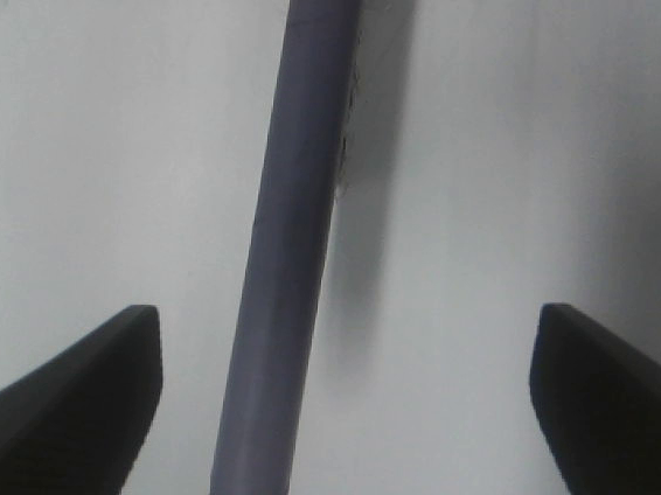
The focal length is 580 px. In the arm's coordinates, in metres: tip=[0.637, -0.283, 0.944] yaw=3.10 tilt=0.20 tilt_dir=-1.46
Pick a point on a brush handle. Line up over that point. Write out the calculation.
Brush handle: at (304, 145)
Spot straight below the gripper: (349, 189)
Gap right in the picture ≈ -0.016 m
Gap up in the picture ≈ 0.034 m
Picture right, in the arm's axes = (cos(yaw), sin(yaw)) = (cos(3.10), sin(3.10)) = (-0.999, 0.042)
Picture up, in the arm's axes = (-sin(yaw), cos(yaw)) = (-0.042, -0.999)
Move = gap right · picture right + gap up · picture up = -0.016 · (-0.999, 0.042) + 0.034 · (-0.042, -0.999) = (0.015, -0.035) m
Target = tip + move = (0.637, -0.283) + (0.015, -0.035) = (0.652, -0.318) m
Length of the move = √(0.015² + (-0.035)²) = 0.038 m
Already lined up (within 0.02 m)? 0.038 ≥ 0.02, so no
